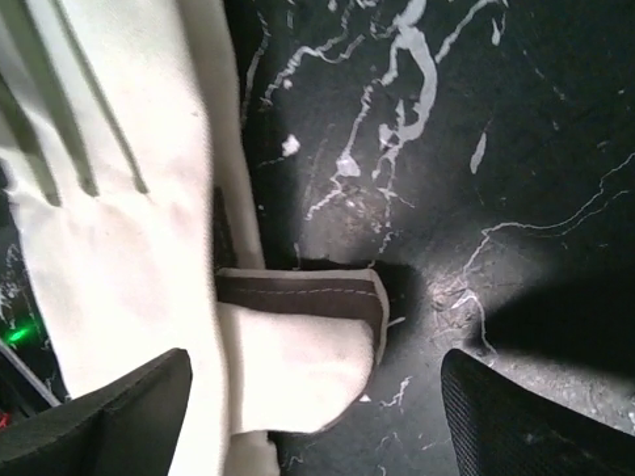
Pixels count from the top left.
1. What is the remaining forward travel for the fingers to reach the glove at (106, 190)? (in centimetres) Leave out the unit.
7.1
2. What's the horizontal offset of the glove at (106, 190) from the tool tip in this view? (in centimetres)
left: 7.9
